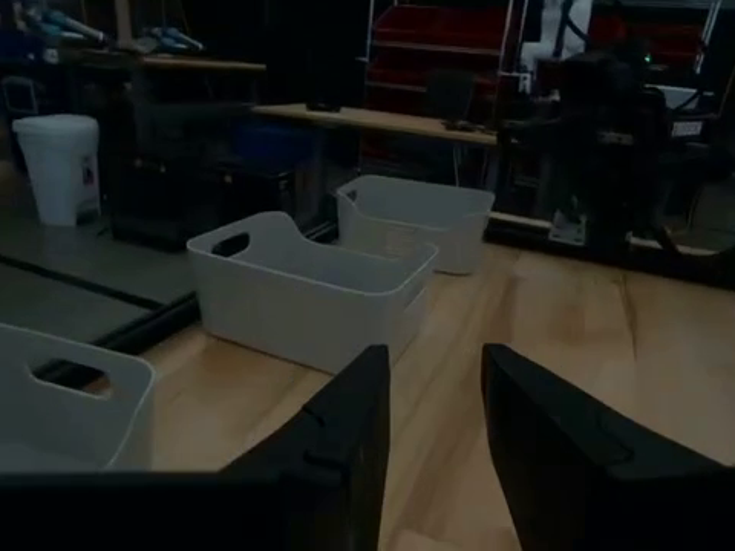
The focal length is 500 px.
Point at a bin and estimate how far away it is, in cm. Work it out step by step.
Location: (57, 136)
Opposite edges: (55, 115), (55, 225)
Size in pixels = 225 - 115 = 110 px
Physical size ≈ 64.1 cm
Distance = focal length × physical size / size in pixels = 500 × 64.1 / 110 = 291.4 cm
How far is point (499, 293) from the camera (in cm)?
57.7
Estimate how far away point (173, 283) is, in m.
2.384
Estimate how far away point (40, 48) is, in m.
3.340
